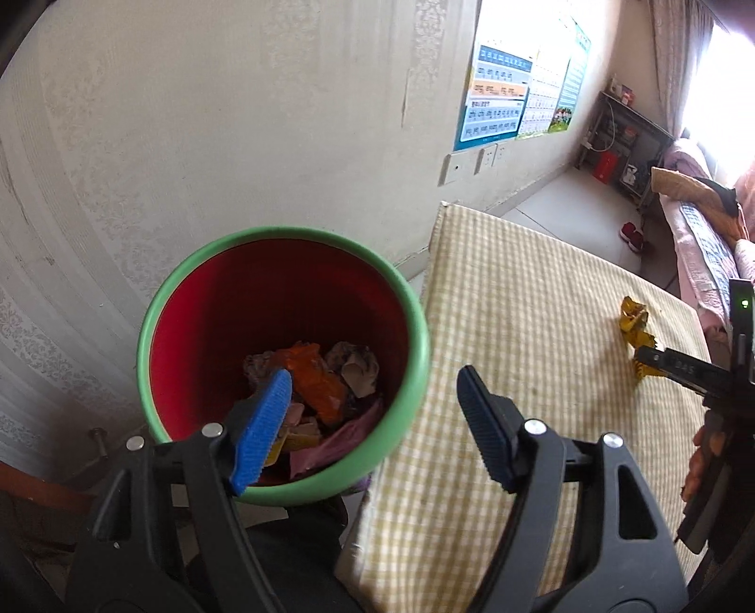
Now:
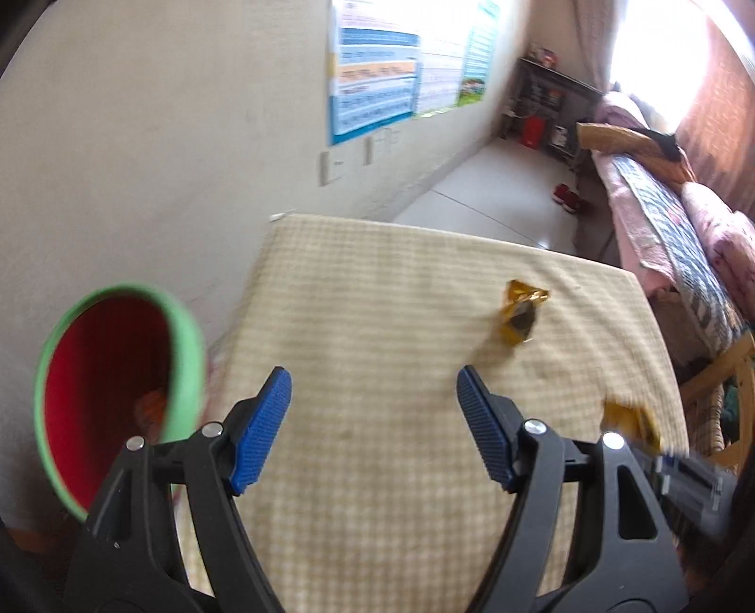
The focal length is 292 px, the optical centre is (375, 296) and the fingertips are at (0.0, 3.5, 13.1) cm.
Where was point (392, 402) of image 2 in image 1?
[562, 369]
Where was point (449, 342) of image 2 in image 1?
[590, 331]
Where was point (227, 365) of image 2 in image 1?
[434, 323]
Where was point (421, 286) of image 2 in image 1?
[567, 286]
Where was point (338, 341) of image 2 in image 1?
[521, 316]
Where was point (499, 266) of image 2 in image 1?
[612, 282]
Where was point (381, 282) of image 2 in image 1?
[540, 276]
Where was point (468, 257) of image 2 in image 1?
[592, 270]
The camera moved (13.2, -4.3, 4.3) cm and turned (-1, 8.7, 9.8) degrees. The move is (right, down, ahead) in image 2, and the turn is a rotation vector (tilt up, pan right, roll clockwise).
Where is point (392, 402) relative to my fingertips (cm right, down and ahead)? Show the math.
Same point in image 1: (562, 369)
Lens distortion: too large to triangulate
Depth ≈ 20.7 cm
Right of the camera ≈ 1.3 cm
Down from the camera ≈ 7.9 cm
Offset = (right, down, depth) - fingertips = (1.3, 7.9, 20.7) - (0.0, 3.5, 13.1) = (1.3, 4.4, 7.6) cm
If I closed now, would that point be between the fingertips? no
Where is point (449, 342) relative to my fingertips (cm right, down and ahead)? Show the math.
Same point in image 1: (590, 331)
Lens distortion: too large to triangulate
Depth ≈ 24.4 cm
Right of the camera ≈ 6.4 cm
Down from the camera ≈ 3.9 cm
Offset = (right, down, depth) - fingertips = (6.4, 3.9, 24.4) - (0.0, 3.5, 13.1) = (6.4, 0.4, 11.3) cm
If I closed now, would that point be between the fingertips? no
